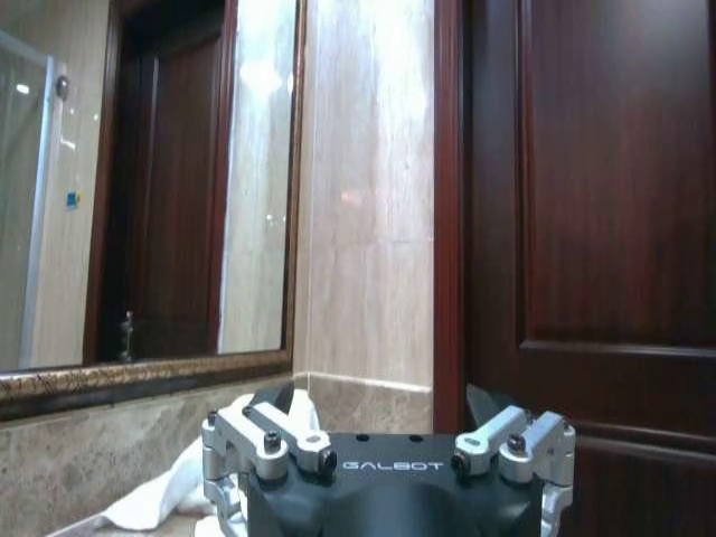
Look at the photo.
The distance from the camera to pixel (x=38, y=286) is 1.74 metres.
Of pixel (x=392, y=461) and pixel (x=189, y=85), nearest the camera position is pixel (x=392, y=461).
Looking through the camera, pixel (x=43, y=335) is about 1.69 metres away.
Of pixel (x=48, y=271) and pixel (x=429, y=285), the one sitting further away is pixel (x=48, y=271).
